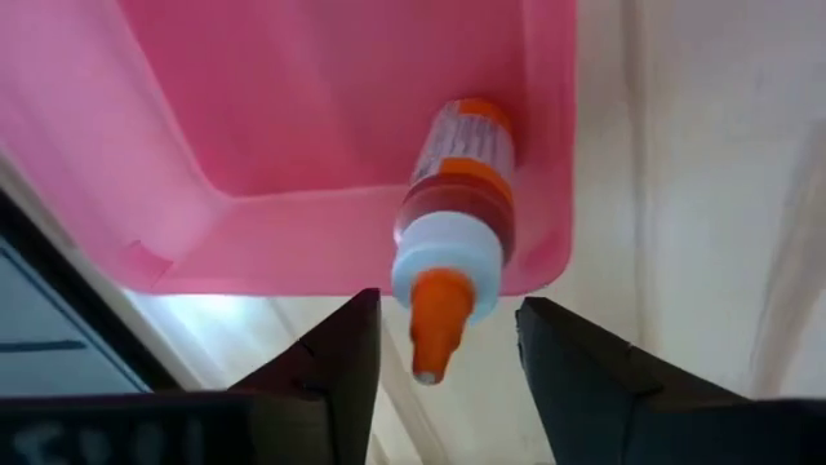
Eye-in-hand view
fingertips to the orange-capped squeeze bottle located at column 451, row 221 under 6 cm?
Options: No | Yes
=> Yes
